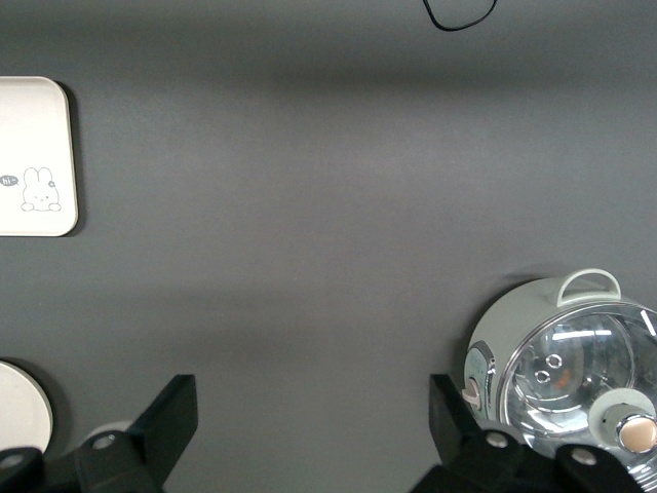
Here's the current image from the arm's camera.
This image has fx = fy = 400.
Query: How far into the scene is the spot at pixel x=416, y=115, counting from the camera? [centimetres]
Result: 54.9 centimetres
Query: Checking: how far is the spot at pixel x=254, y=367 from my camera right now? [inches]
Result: 24.0 inches
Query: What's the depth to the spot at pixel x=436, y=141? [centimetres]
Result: 55.3 centimetres
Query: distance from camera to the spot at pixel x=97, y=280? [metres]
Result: 0.596 metres
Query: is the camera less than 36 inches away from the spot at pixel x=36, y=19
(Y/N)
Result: Y
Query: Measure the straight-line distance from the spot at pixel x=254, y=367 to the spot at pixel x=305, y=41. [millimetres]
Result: 477 millimetres
